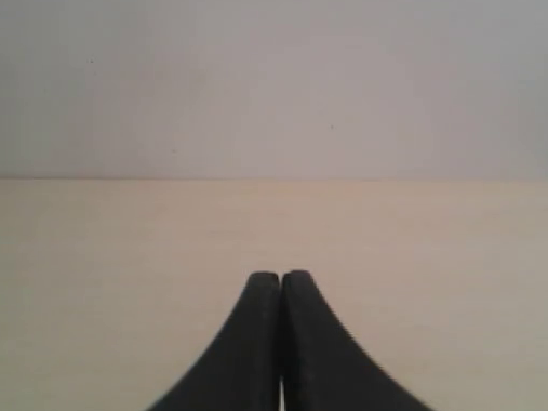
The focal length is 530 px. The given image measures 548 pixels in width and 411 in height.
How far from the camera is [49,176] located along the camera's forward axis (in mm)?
693

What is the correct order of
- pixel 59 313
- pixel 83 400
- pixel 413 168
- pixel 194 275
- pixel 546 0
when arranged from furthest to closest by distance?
1. pixel 413 168
2. pixel 546 0
3. pixel 194 275
4. pixel 59 313
5. pixel 83 400

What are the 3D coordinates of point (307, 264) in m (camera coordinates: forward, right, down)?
(0.537, 0.033, 0.058)

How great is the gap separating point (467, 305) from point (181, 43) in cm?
41.3

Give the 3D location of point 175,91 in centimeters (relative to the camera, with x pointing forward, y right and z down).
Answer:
(63.9, -12.0, -13.8)

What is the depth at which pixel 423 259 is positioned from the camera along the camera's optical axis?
1.809 feet

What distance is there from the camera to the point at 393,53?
61.5 centimetres

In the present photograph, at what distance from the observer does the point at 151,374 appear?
0.411 meters

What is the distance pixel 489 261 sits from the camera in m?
0.550

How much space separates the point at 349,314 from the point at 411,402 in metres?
0.411

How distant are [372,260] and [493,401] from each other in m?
0.181

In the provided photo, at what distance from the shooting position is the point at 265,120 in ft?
2.161

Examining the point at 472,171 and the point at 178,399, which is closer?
the point at 178,399

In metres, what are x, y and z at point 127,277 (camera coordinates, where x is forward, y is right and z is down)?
(0.513, -0.139, 0.067)

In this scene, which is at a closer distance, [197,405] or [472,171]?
[197,405]

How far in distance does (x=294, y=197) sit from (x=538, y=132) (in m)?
0.319

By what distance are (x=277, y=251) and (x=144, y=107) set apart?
251 millimetres

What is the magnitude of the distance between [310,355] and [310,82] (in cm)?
57.6

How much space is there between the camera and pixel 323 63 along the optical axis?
62.1 centimetres

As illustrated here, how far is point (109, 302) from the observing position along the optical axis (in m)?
0.482

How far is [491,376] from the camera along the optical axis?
418mm

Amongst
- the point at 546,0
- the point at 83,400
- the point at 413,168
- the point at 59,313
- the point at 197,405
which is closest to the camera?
the point at 197,405

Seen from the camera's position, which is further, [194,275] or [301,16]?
[301,16]
